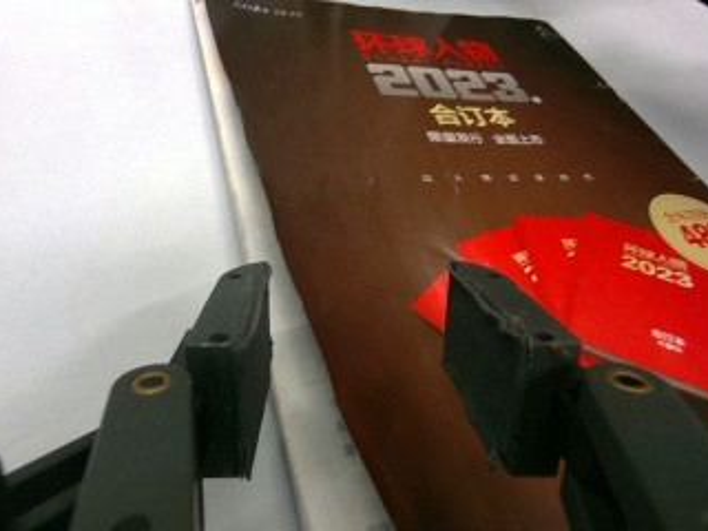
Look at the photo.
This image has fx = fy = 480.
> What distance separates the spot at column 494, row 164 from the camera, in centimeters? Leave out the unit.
19.4
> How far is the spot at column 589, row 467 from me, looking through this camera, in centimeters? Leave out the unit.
6.6
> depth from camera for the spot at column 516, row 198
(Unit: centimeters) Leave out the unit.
18.5
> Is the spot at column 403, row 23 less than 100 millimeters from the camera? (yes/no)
no
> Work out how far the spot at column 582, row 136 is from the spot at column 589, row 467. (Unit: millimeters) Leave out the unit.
196
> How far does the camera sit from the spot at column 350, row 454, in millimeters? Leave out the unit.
110
